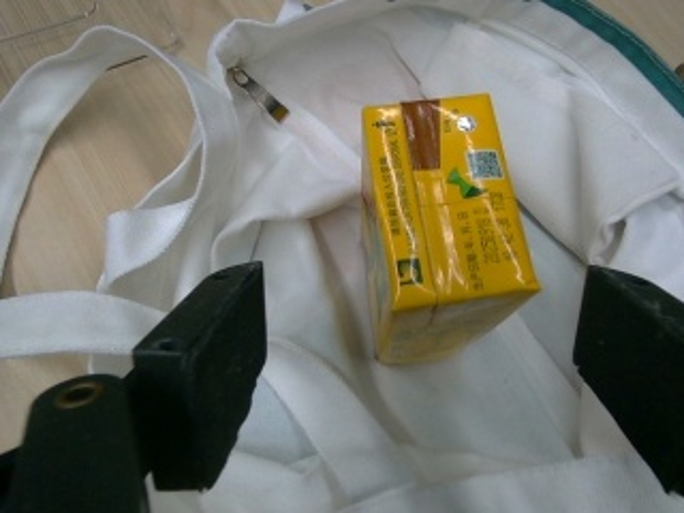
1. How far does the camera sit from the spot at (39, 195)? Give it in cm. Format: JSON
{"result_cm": 23.8}
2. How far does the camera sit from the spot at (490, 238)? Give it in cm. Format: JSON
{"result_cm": 12.2}
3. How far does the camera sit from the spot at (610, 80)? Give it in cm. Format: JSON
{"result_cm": 22.0}
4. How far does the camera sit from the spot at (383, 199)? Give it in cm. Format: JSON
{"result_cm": 12.8}
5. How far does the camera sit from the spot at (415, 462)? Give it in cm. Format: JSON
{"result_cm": 18.3}
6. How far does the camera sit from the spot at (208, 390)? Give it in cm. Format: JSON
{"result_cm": 7.3}
